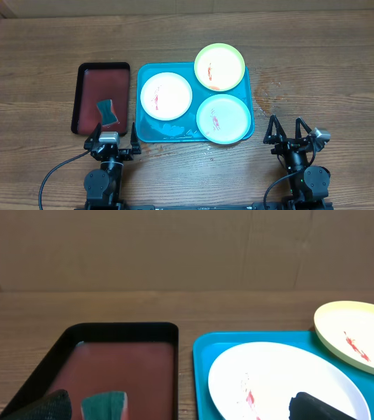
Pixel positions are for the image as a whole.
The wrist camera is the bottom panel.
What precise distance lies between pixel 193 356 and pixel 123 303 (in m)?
0.27

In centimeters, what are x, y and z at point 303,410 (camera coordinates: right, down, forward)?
(4.5, 3.7, 8.7)

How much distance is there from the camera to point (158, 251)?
1.847 ft

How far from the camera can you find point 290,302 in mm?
540

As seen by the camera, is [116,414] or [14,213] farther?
[14,213]

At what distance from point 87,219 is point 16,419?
1.810ft

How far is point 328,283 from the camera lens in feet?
2.03

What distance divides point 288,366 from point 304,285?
0.36 meters

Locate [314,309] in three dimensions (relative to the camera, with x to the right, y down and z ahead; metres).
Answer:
(0.283, -0.011, 0.512)

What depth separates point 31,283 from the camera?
0.59 meters

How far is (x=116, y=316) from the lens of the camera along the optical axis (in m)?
0.48

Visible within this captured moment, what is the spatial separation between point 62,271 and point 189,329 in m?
0.38

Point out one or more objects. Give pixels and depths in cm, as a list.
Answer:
- white plate (286, 391): 30.0 cm

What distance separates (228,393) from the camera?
0.955ft

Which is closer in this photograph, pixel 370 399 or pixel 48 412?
pixel 48 412

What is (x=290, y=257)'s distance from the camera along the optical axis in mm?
582

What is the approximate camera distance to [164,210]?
1.706ft

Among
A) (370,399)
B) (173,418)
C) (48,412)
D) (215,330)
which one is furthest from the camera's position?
(215,330)
